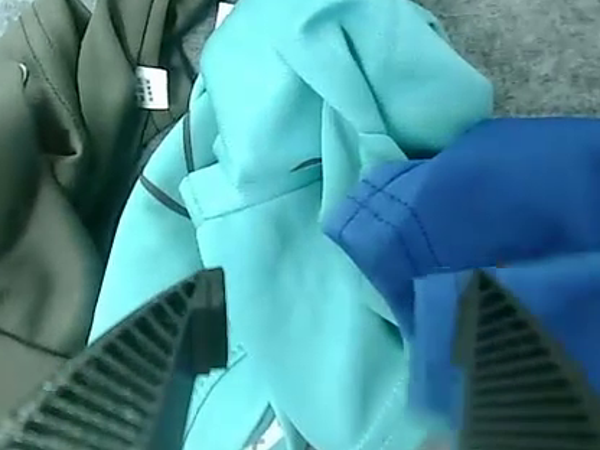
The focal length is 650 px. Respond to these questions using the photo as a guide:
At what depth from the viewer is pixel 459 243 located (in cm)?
17.3

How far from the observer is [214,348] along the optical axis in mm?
120

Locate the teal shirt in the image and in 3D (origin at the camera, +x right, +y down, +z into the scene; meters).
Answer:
[293, 134], at (-0.002, -0.026, 0.187)

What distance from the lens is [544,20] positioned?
0.23m

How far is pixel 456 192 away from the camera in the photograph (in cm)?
17.2

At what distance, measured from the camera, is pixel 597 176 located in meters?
0.19

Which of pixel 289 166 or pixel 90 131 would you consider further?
pixel 90 131

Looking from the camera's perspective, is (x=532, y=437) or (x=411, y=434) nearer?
(x=532, y=437)

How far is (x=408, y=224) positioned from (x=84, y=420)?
0.328 ft

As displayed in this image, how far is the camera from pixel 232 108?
0.612 feet

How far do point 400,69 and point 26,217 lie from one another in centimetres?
12.3

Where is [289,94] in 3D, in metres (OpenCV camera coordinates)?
(-0.003, -0.037, 0.182)

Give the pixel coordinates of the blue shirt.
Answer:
(581, 248)

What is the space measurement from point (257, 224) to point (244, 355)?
48 mm

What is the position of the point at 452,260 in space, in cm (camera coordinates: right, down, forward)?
(3.9, 0.9, 17.3)

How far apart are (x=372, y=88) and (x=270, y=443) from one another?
0.407 ft

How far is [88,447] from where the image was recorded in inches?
3.35

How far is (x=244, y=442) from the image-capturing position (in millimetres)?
218

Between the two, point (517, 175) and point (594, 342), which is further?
point (517, 175)
